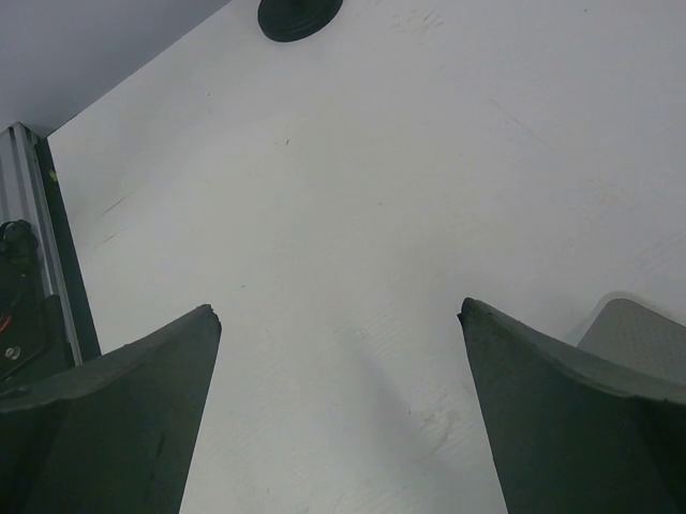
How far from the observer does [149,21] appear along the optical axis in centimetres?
62.0

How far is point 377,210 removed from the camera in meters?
0.376

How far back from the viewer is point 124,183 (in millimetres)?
498

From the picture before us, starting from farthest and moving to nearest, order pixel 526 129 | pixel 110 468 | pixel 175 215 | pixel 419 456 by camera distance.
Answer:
1. pixel 175 215
2. pixel 526 129
3. pixel 419 456
4. pixel 110 468

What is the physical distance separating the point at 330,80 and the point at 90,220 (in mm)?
324

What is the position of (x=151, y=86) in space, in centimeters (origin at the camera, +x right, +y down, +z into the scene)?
(-26.1, -23.9, 56.1)

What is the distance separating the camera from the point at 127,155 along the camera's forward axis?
20.37 inches

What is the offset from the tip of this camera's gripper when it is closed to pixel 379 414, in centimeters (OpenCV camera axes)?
(2.8, 9.5, 15.8)

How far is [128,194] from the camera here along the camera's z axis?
48.8 centimetres

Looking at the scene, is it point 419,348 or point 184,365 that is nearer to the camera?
point 184,365

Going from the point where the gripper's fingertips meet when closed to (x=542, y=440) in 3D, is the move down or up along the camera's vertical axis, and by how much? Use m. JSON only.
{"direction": "down", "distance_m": 0.021}

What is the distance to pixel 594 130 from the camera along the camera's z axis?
343 mm

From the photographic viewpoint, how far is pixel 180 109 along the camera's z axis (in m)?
0.521

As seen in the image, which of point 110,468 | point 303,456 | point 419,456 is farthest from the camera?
point 303,456

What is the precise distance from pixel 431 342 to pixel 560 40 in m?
0.310

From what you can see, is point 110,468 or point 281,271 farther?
point 281,271

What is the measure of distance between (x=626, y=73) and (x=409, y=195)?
0.211 m

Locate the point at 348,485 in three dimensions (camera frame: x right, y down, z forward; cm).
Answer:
(0.3, 15.8, 29.5)

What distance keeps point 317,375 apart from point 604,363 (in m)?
0.265

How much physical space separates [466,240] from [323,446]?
0.195m

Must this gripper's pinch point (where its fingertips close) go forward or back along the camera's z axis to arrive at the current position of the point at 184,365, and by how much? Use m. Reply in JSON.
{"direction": "back", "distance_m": 0.033}

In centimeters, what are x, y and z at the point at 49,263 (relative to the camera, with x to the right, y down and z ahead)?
(-34.2, 0.1, 48.1)

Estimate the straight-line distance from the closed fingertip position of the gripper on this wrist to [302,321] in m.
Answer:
0.211

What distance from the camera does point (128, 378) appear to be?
0.087m

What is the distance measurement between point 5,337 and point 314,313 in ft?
1.124

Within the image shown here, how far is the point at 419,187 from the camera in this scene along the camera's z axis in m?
0.372
